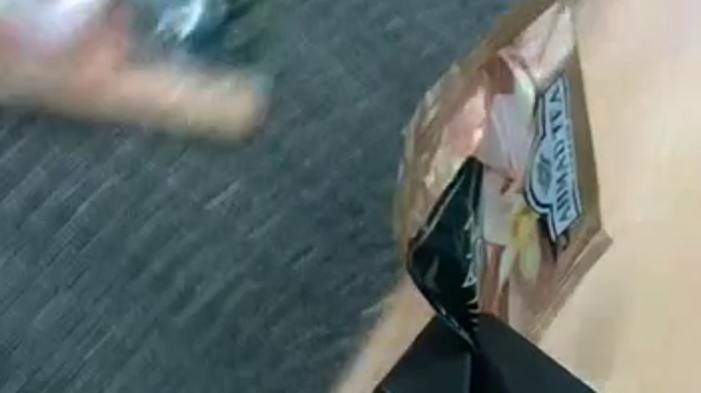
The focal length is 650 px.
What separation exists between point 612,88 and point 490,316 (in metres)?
0.104

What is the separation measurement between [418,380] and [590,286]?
94mm

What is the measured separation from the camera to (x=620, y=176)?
0.546 ft

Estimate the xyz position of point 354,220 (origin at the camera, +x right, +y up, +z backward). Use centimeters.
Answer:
(0.1, -0.5, -13.8)

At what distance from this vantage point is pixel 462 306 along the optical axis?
0.097 m

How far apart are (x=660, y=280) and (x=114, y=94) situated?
0.445 feet

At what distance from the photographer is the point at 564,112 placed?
0.120m

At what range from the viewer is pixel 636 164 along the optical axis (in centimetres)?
17.0

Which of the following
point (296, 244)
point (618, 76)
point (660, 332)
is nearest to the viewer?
point (296, 244)

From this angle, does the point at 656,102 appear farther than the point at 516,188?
Yes

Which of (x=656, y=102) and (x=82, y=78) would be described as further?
(x=656, y=102)

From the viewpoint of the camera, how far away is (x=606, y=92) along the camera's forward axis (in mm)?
173

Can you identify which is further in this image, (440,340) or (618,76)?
(618,76)

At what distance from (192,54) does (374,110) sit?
40 millimetres

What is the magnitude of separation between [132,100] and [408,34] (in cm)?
6.5

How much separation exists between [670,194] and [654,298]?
3.1cm

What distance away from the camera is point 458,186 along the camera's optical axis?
0.333 feet

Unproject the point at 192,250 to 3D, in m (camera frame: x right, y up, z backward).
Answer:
(-0.030, -0.010, -0.126)

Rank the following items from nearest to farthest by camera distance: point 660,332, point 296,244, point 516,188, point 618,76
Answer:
point 516,188 < point 296,244 < point 660,332 < point 618,76

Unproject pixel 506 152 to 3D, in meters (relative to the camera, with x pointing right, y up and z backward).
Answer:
(0.027, 0.007, -0.109)

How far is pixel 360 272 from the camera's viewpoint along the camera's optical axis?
13.6cm

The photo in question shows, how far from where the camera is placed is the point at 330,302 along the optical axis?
132 millimetres

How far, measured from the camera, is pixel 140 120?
13.1 cm
